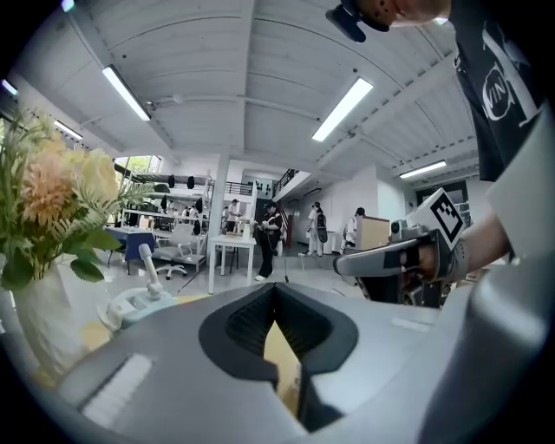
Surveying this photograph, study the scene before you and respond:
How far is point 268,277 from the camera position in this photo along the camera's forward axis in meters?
2.448

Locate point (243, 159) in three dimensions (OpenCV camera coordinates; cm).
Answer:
(-79.6, -158.0, 314.8)

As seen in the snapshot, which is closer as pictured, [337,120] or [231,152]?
[337,120]

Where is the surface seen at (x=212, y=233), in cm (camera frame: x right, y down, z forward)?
(-133.3, 29.6, 264.0)

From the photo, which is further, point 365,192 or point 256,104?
point 365,192

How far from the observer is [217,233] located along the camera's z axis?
8.759ft

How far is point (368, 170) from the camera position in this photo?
3086mm

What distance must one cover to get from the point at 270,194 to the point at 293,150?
9.779ft

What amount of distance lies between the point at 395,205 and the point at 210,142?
5.233 meters

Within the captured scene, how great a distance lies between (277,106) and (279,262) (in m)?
3.120

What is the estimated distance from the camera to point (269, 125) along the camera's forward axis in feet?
7.182

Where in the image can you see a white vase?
(43,326)

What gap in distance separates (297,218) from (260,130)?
13.753 ft

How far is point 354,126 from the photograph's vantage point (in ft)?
6.118

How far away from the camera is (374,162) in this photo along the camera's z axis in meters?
2.866

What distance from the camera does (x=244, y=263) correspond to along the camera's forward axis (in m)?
2.940

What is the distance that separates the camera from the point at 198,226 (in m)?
2.152

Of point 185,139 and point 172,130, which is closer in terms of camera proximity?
point 172,130
